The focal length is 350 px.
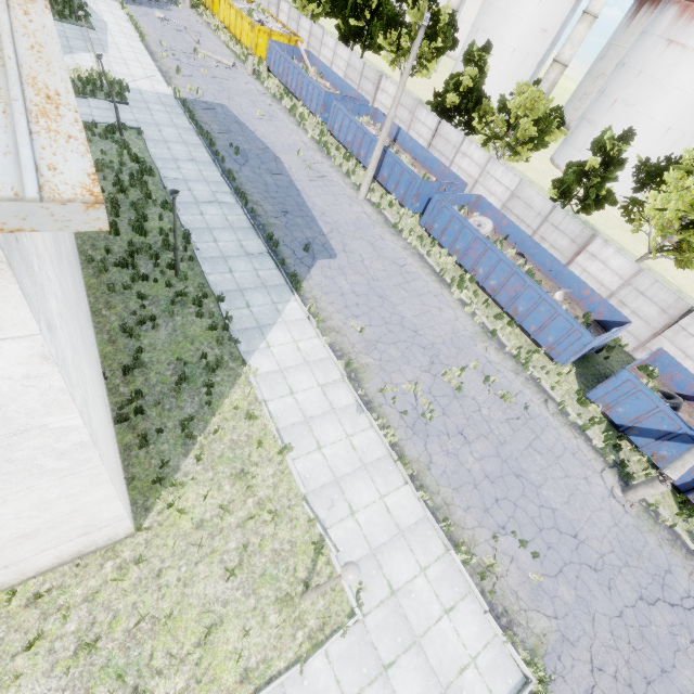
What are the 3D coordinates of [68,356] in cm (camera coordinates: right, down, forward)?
(-327, 11, 408)

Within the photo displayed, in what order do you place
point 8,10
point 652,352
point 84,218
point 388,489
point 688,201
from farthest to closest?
1. point 688,201
2. point 652,352
3. point 388,489
4. point 8,10
5. point 84,218

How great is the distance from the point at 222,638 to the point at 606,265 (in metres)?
24.4

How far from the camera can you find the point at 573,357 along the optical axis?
16.1 metres

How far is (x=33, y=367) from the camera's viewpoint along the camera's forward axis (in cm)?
307

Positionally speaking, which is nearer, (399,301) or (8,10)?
(8,10)

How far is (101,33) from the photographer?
26125 mm

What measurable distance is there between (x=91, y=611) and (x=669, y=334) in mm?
25579

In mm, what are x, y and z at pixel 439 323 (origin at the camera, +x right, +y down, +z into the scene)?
(4317, -1085, 16156)

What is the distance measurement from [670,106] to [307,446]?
54705 mm

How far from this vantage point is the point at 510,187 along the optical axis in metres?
23.8

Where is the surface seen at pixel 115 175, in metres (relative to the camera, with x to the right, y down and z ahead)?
(-9.96, -7.39, 14.92)

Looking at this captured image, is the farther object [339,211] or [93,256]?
[339,211]

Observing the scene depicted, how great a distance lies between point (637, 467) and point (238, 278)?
1789cm

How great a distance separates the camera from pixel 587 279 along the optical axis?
21.1m

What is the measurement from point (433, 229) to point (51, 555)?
2135cm

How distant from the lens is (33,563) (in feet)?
20.2

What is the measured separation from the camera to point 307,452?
33.1 ft

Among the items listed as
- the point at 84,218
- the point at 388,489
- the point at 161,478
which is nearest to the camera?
the point at 84,218

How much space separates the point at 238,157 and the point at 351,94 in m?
17.0

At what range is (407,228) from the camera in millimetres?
21438

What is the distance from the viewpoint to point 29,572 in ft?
20.9

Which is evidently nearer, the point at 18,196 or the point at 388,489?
the point at 18,196
